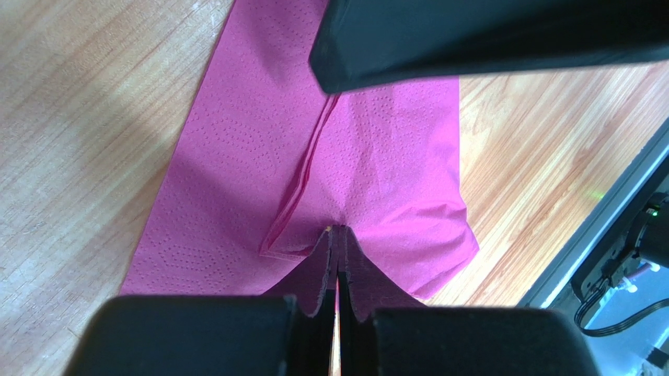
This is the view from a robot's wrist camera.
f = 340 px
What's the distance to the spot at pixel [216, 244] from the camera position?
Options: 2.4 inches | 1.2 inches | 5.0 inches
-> 5.0 inches
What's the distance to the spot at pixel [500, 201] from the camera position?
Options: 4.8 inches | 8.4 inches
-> 8.4 inches
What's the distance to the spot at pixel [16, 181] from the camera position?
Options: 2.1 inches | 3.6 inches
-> 3.6 inches
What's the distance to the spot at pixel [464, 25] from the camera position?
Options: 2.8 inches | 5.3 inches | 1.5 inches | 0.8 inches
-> 2.8 inches
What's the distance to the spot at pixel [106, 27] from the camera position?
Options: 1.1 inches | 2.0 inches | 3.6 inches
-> 3.6 inches
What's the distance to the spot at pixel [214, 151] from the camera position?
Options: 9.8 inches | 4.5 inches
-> 4.5 inches
